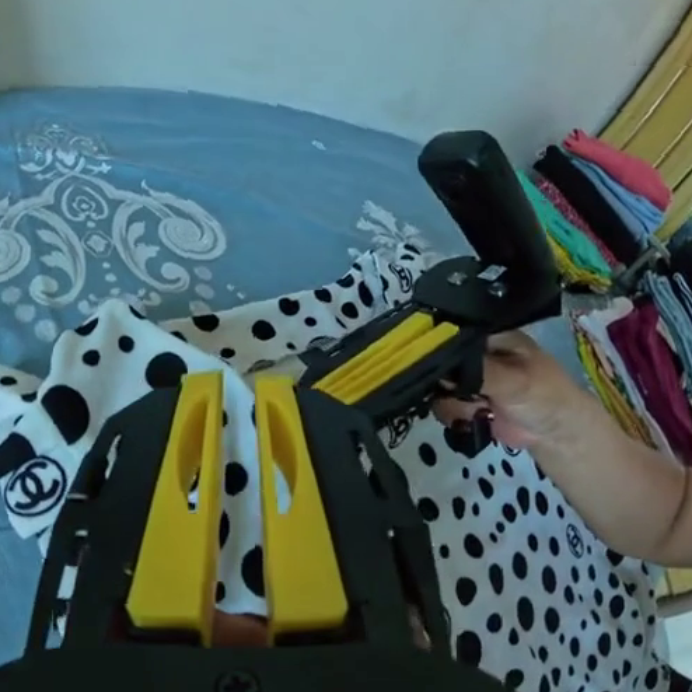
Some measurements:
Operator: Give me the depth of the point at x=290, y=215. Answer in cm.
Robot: 52.4 centimetres
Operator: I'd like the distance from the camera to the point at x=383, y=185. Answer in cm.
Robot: 75.1 centimetres
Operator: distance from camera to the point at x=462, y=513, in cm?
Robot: 37.8 centimetres
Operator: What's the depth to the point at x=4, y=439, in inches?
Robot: 6.8 inches
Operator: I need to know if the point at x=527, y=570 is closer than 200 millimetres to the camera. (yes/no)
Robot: no
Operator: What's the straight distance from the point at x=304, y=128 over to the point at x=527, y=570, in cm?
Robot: 81.7 centimetres
